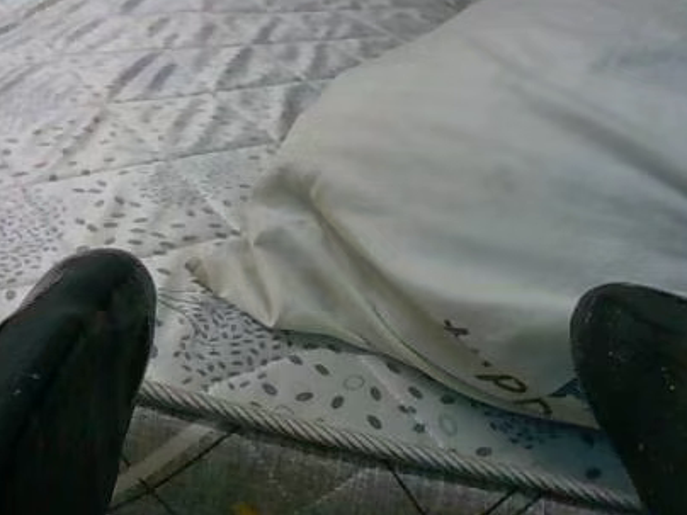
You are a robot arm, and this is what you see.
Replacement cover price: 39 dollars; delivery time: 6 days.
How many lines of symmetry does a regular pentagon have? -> Five lines
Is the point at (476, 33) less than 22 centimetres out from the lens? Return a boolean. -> False
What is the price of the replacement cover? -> 39 dollars
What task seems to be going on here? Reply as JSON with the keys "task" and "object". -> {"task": "reaching to grasp an item lying on a bed", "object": "pale pillow or stuffed fabric item"}
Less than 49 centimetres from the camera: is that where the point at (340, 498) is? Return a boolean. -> True
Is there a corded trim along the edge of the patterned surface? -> Yes, there is.
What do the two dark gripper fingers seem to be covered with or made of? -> They seem to be made of black rubber or a similar smooth, dark material.
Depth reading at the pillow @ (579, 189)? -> It's 29.3 centimetres away.
